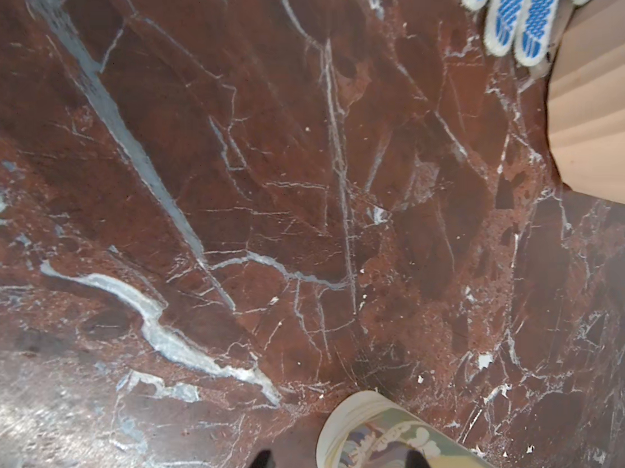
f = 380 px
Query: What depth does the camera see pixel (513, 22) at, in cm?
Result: roughly 25.5 cm
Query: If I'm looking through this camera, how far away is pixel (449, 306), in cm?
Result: roughly 27.1 cm
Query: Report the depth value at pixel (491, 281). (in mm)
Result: roughly 294 mm
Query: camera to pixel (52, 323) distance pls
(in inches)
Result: roughly 5.9 in
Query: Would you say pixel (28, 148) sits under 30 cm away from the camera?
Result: yes
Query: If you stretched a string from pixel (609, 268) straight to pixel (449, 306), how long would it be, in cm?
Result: roughly 28.1 cm
